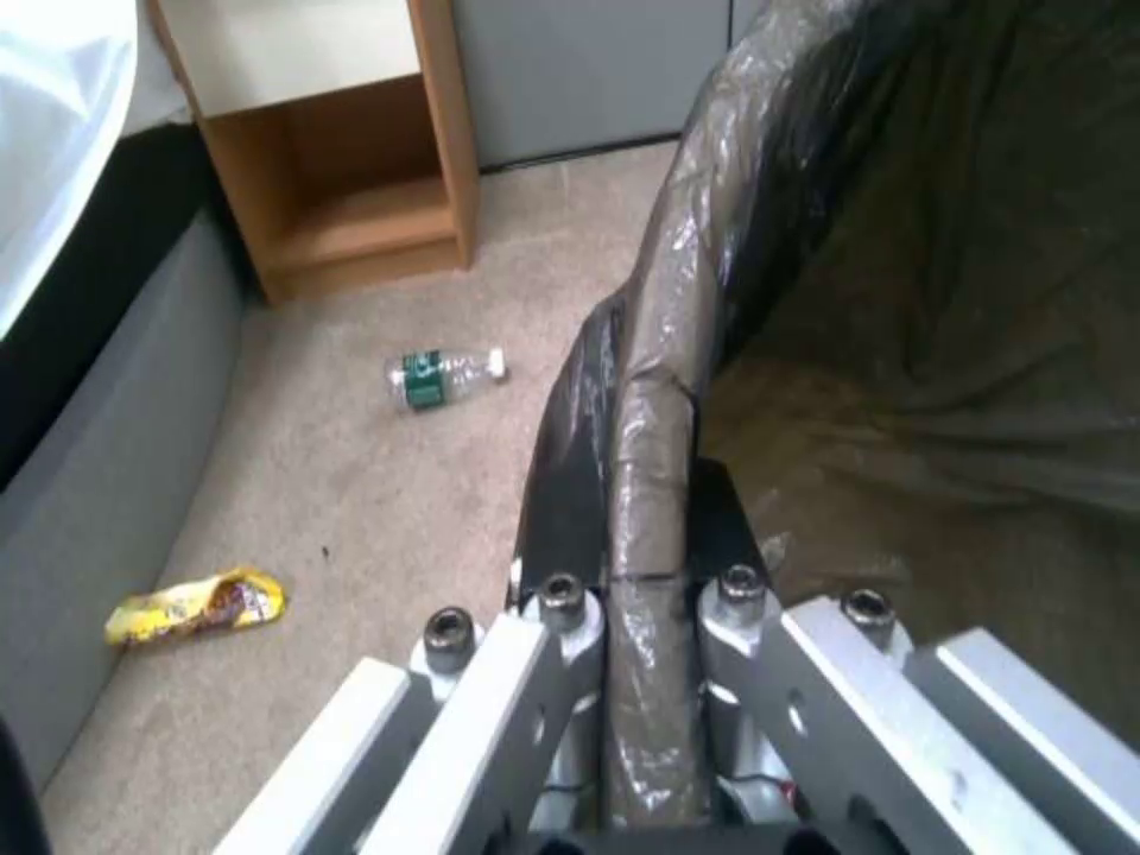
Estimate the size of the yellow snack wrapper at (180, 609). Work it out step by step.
Real size ~ 20.1 cm
Edges: (105, 626), (282, 588)
Apparent size = sqrt((282 - 105)**2 + (626 - 588)**2) = 181 px
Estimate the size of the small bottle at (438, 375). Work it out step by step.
Real size ~ 17.0 cm
Edges: (388, 388), (503, 360)
Apparent size = sqrt((503 - 388)**2 + (388 - 360)**2) = 118 px
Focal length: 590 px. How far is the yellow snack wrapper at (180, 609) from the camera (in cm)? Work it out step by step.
Depth = focal length * real size / apparent size = 590 * 20.1 / 181 = 65.5 cm
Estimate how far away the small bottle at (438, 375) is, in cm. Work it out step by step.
Depth = focal length * real size / apparent size = 590 * 17.0 / 118 = 85.0 cm
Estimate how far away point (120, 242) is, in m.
0.758
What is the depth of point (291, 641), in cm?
67.7
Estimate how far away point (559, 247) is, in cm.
110.6
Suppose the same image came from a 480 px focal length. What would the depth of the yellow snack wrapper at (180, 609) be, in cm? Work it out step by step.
Depth = focal length * real size / apparent size = 480 * 20.1 / 181 = 53.3 cm
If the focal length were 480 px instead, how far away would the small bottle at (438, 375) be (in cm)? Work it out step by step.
Depth = focal length * real size / apparent size = 480 * 17.0 / 118 = 69.2 cm
